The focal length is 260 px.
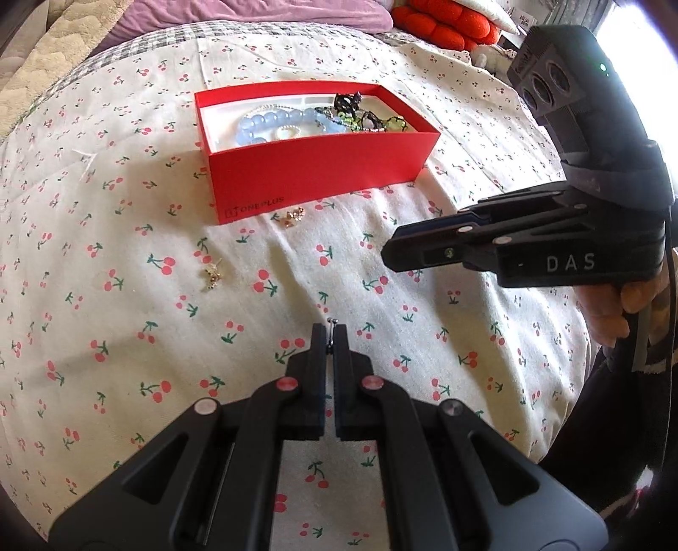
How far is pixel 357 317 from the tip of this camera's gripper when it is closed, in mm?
32

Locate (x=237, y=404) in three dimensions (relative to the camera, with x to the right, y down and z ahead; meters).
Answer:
(-0.029, 0.044, 0.072)

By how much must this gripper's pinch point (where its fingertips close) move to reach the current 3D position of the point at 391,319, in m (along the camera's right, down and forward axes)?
(0.041, -0.001, 0.030)

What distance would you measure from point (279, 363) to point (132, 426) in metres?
0.095

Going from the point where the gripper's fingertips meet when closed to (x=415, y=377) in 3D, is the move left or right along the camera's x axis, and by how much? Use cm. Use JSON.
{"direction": "right", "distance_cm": 5.3}

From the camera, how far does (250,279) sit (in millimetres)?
150

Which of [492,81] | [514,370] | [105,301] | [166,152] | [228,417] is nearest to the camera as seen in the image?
[228,417]

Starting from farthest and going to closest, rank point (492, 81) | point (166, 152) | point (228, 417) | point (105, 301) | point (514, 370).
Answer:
point (492, 81), point (166, 152), point (514, 370), point (105, 301), point (228, 417)

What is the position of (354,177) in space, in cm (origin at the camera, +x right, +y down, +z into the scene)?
(2.0, -6.7, 18.7)

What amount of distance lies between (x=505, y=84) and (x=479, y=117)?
5.38 inches

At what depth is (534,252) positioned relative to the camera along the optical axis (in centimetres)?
6.7

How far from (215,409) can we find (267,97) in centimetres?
21.7

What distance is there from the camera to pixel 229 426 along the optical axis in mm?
63

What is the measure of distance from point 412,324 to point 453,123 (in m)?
0.327

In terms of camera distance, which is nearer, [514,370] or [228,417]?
[228,417]

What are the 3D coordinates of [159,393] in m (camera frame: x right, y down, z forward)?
(-0.088, 0.066, 0.103)

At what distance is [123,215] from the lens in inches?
5.34

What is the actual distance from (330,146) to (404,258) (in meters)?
0.081

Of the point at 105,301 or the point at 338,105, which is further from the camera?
the point at 338,105

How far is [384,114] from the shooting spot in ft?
0.691

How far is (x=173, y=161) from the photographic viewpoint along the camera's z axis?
0.177 m

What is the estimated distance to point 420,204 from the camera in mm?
211

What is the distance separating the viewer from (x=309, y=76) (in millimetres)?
272

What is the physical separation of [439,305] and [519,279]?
0.102 m

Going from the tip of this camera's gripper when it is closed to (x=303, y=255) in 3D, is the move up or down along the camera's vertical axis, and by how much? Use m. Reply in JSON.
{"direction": "up", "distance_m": 0.042}

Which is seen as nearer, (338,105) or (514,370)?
(514,370)

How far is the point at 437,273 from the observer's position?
0.182m
